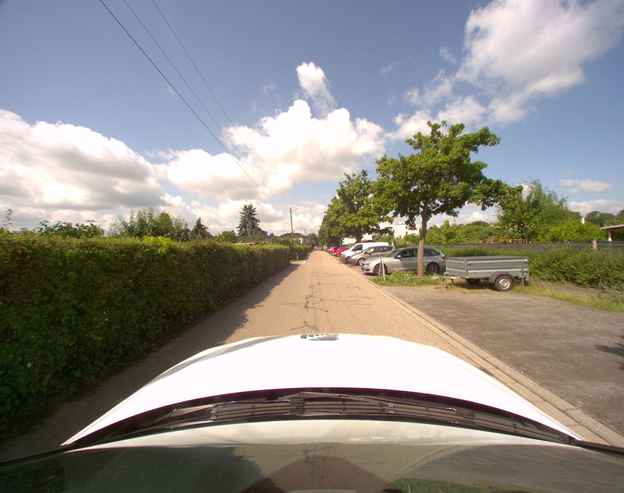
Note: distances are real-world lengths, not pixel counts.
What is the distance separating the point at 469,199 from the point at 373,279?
4.78 meters

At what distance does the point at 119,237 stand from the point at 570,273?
13.2m

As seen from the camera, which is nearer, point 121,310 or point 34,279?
point 34,279

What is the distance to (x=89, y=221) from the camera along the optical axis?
5.39 metres

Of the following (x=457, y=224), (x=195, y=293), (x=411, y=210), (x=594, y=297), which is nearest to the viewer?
(x=195, y=293)

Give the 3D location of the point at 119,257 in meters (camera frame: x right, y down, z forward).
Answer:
(-2.49, 0.15, 2.95)

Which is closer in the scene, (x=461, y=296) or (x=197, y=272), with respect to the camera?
(x=197, y=272)

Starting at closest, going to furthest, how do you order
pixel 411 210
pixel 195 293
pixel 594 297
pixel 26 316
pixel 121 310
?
pixel 26 316 < pixel 121 310 < pixel 195 293 < pixel 594 297 < pixel 411 210

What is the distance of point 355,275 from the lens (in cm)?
1267

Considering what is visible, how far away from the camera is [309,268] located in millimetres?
17931

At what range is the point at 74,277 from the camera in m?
2.47

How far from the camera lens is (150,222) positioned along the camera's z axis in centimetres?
1107

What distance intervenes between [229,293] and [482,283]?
9.13 metres

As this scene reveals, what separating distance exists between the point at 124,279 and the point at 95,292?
1.11ft

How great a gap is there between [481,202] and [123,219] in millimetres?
14584

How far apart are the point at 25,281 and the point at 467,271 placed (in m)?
9.35

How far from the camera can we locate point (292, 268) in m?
17.9

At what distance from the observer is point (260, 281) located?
34.7 feet

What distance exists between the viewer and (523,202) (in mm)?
14765

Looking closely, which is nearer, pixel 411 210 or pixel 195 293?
pixel 195 293

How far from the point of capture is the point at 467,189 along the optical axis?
818 cm

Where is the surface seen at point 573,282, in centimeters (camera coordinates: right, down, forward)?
(922, 132, 836)

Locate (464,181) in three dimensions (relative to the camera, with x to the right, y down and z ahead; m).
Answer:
(5.71, -2.43, 8.96)
